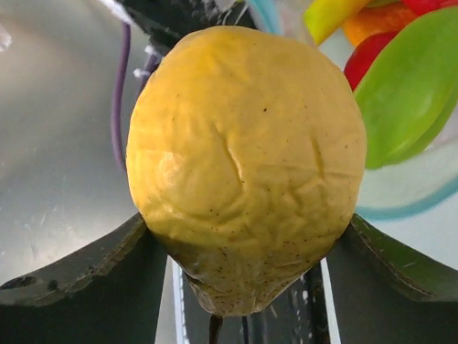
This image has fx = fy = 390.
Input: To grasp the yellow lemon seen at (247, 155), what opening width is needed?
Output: About 6.5 cm
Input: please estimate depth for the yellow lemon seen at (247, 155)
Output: About 9.1 cm
